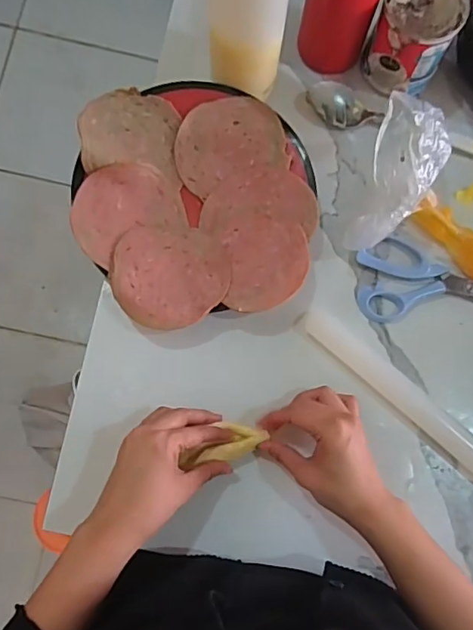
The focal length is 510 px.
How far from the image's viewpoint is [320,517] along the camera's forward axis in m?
0.441

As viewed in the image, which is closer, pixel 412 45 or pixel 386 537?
pixel 386 537

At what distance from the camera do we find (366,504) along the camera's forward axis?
37.8 cm

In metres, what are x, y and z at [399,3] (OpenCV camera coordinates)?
(0.141, -0.267, 0.471)

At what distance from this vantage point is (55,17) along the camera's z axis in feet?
4.997

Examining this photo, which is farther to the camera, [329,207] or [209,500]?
[329,207]

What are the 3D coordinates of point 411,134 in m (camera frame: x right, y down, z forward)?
(0.141, -0.143, 0.425)

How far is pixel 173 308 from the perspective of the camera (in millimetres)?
449

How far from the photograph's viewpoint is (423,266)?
0.485 m

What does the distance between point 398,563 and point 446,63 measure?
48.1 cm

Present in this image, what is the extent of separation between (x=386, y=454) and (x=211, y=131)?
347mm

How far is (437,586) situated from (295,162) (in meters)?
0.377

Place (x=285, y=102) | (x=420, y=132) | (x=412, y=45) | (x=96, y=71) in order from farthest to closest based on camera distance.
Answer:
(x=96, y=71) → (x=285, y=102) → (x=412, y=45) → (x=420, y=132)

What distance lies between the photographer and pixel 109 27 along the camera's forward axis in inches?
60.57

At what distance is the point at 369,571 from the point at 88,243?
0.382 metres

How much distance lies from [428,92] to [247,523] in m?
0.461

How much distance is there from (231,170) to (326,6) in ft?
0.523

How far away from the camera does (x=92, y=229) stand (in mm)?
468

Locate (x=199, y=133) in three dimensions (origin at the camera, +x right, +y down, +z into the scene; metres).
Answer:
(-0.034, -0.170, 0.506)

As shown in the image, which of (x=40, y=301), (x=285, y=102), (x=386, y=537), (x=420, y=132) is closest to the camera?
(x=386, y=537)

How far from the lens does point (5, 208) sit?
4.459ft

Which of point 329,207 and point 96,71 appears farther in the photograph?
point 96,71

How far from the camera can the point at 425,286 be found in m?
0.484
